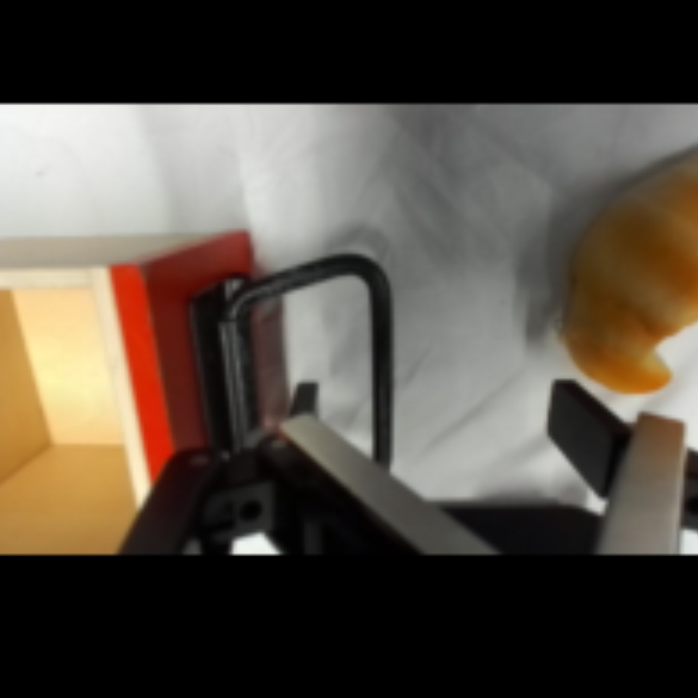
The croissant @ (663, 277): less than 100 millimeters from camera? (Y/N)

N

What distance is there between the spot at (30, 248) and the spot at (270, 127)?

Roughly 102 millimeters

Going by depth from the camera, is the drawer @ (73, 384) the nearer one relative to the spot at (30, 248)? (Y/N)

N

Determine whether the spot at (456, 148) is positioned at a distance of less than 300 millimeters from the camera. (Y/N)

Y

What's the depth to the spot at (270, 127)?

Roughly 172 millimeters

